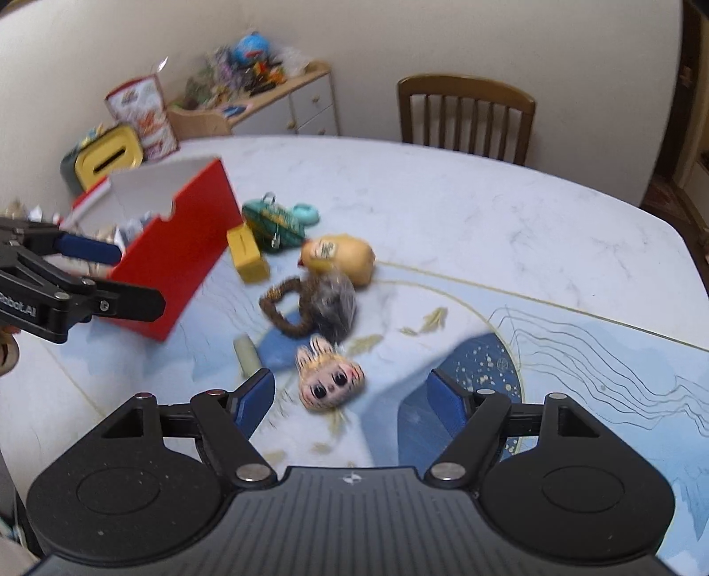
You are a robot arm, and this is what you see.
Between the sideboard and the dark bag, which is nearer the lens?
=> The dark bag is nearer.
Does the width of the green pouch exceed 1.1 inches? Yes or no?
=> Yes.
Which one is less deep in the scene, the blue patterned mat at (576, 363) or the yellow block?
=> The blue patterned mat is in front.
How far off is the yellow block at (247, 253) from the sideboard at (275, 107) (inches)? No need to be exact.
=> It's about 29 inches.
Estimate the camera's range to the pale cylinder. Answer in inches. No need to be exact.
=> Close to 11 inches.
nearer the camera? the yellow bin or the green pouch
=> The green pouch is in front.
